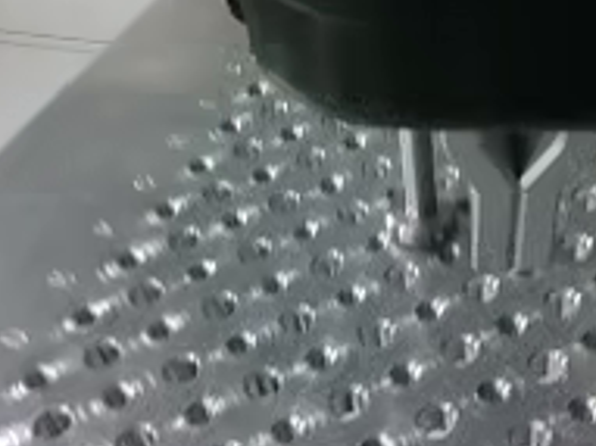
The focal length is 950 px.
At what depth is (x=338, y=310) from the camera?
229 mm

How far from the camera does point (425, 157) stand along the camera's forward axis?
23.1 cm

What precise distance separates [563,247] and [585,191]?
0.024 meters

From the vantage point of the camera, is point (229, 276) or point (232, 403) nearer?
point (232, 403)

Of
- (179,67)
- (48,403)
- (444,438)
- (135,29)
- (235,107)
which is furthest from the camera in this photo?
(135,29)

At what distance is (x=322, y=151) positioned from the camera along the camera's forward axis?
0.913 ft

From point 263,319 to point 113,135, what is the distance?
0.096 m

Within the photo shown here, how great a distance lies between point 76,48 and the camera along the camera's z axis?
5.628ft

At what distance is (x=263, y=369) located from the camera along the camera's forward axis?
21.9 centimetres

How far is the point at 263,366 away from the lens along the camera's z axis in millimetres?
219

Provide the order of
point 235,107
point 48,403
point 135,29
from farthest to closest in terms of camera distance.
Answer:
point 135,29, point 235,107, point 48,403

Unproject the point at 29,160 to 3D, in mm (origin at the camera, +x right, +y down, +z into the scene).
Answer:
(-78, -19, 294)

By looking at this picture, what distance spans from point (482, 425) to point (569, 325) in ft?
0.114

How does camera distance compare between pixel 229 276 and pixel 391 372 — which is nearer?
pixel 391 372

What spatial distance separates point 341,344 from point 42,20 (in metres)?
1.591

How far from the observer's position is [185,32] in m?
0.340

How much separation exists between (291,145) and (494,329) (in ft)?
0.306

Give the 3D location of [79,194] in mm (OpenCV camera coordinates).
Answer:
(-60, -8, 278)

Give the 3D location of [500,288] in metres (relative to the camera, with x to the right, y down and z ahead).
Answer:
(0.049, 0.016, 0.226)

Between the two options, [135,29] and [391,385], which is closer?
[391,385]

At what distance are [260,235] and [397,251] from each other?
0.122 ft

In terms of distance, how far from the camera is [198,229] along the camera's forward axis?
260 millimetres

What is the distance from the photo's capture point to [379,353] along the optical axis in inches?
8.51
